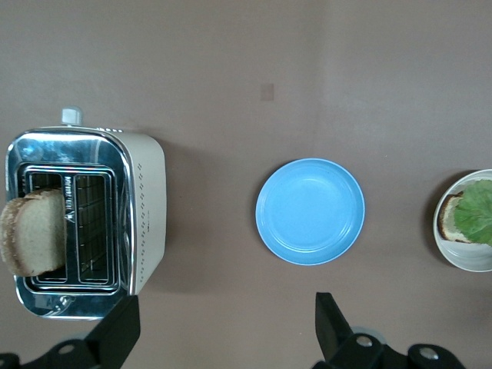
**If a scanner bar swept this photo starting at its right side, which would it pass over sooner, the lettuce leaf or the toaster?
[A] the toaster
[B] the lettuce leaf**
B

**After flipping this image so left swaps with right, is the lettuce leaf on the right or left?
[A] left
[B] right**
A

